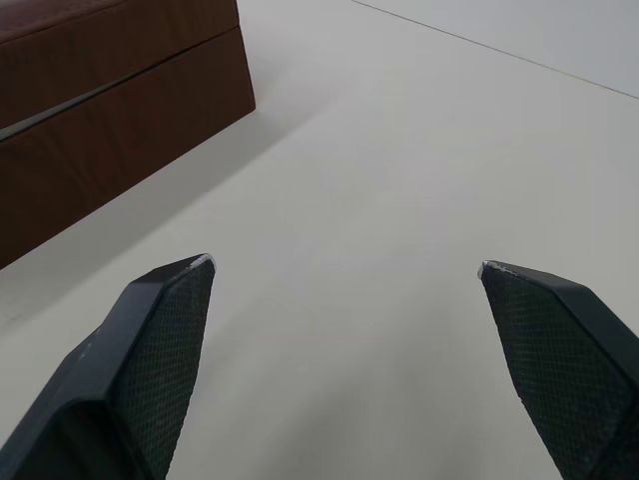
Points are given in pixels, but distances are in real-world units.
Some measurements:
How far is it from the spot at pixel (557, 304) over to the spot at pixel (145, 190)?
8 inches
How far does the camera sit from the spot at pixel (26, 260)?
7 inches
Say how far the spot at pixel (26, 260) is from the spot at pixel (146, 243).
2 inches
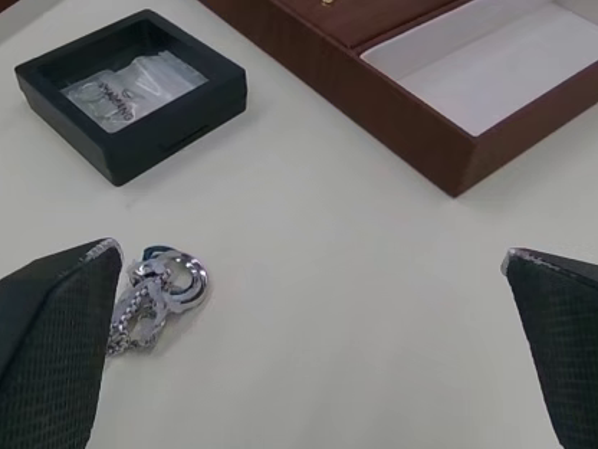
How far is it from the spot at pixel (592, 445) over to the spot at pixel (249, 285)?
5 inches
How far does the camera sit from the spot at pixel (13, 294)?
3 inches
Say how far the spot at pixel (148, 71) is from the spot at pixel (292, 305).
5 inches
